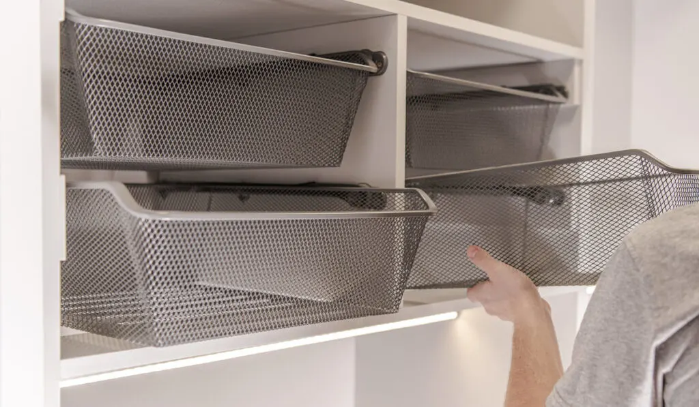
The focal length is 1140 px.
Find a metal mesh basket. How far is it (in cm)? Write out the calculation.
Pixel: (232, 258)
Edge pixels: (61, 268), (416, 246)
Apparent size = √((416 − 61)² + (268 − 246)²) = 356 px
Real size ≈ 47.5 cm
Depth = focal length × real size / apparent size = 1140 × 47.5 / 356 = 152.1 cm
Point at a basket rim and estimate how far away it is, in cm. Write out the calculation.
Pixel: (153, 214)
Edge pixels: (66, 186), (435, 211)
Apparent size = √((435 − 66)² + (211 − 186)²) = 370 px
Real size ≈ 45.8 cm
Depth = focal length × real size / apparent size = 1140 × 45.8 / 370 = 141.1 cm
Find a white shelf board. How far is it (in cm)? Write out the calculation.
Pixel: (132, 354)
Edge pixels: (61, 367), (581, 287)
Apparent size = √((581 − 61)² + (367 − 287)²) = 526 px
Real size ≈ 70.9 cm
Depth = focal length × real size / apparent size = 1140 × 70.9 / 526 = 153.7 cm
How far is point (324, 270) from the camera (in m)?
1.593
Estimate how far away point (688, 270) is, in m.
1.298
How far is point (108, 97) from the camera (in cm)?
144.6
